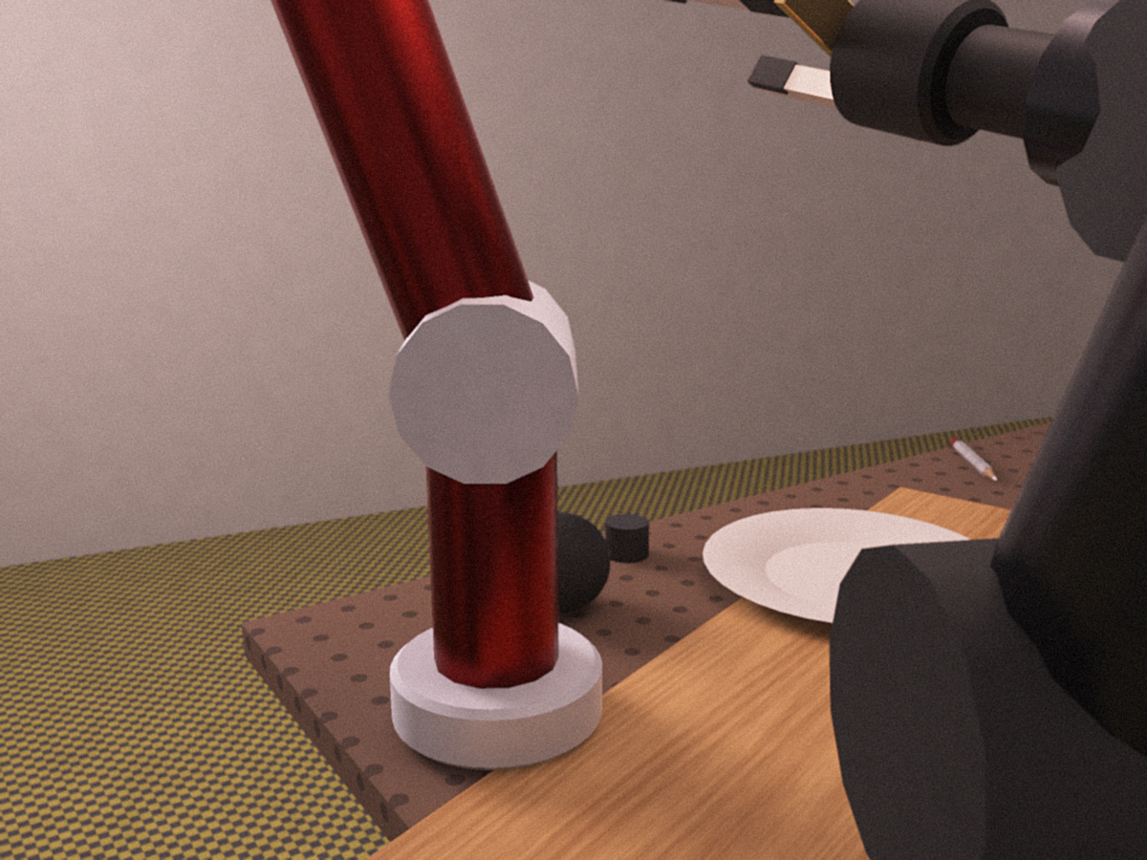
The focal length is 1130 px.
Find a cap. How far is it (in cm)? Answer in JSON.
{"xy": [627, 538], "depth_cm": 83.4}
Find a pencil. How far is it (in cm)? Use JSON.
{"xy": [972, 458], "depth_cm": 105.1}
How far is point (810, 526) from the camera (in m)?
0.874
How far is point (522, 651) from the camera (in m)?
0.588
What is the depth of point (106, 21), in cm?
273.8
